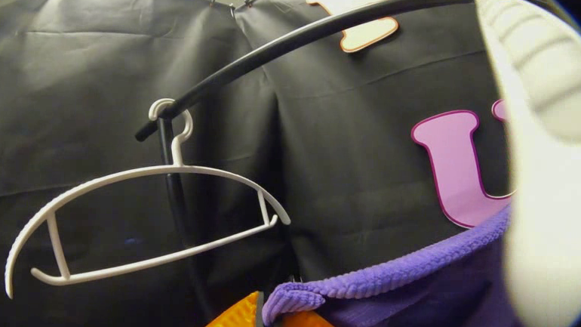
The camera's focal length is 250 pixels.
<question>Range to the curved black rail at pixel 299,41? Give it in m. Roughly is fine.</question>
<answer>0.18</answer>
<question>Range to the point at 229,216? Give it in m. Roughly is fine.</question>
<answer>0.43</answer>
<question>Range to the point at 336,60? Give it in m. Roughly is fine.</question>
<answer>0.54</answer>
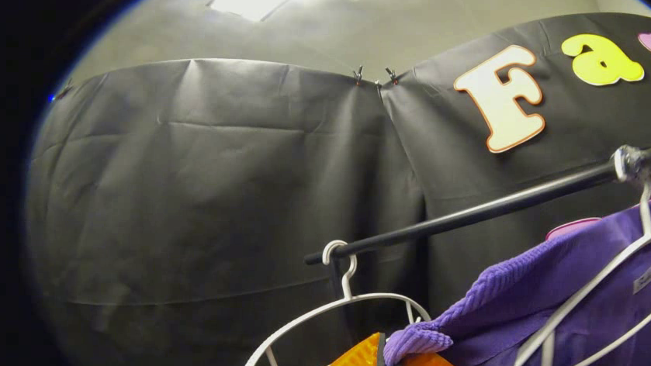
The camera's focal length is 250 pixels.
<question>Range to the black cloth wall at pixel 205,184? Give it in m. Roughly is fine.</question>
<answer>0.43</answer>
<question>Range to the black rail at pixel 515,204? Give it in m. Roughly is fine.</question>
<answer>0.17</answer>
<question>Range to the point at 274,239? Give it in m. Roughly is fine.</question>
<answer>0.45</answer>
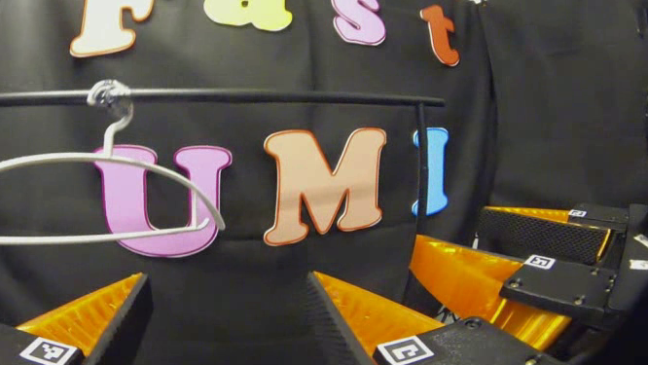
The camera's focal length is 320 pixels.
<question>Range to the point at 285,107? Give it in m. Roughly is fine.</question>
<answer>0.69</answer>
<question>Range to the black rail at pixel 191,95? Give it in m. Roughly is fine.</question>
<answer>0.30</answer>
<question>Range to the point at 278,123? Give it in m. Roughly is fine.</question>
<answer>0.68</answer>
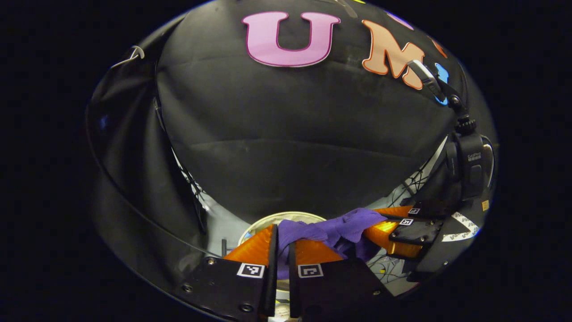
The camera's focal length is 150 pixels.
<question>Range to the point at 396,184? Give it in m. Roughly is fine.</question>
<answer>0.65</answer>
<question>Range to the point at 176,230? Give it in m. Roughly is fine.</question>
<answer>0.41</answer>
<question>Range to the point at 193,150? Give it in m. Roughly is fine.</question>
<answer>0.47</answer>
